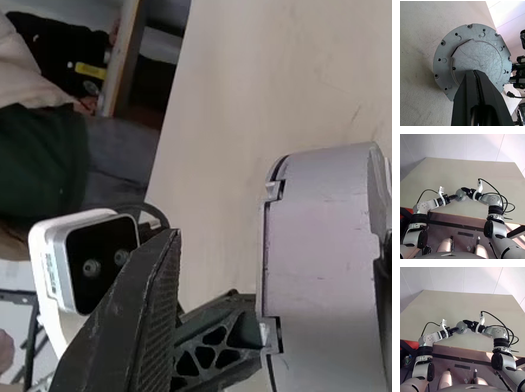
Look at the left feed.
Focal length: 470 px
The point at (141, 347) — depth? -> Roughly 69 millimetres.
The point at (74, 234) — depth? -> Roughly 205 millimetres.
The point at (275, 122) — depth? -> Roughly 305 millimetres.
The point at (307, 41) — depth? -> Roughly 278 millimetres.
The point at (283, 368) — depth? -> Roughly 89 millimetres.
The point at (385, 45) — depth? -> Roughly 204 millimetres.
